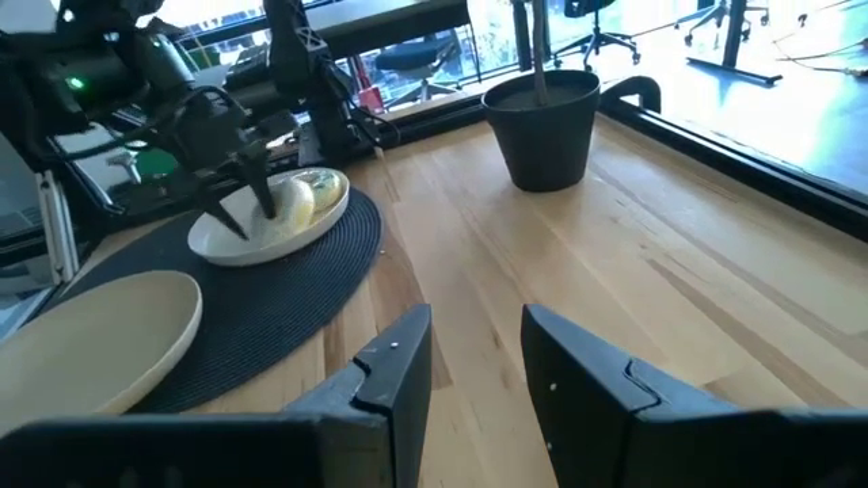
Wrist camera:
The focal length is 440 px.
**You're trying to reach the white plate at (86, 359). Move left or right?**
Left

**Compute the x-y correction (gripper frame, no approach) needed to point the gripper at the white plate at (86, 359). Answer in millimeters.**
Left: 323 mm, down: 173 mm

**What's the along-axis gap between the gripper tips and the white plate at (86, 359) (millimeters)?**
228 mm

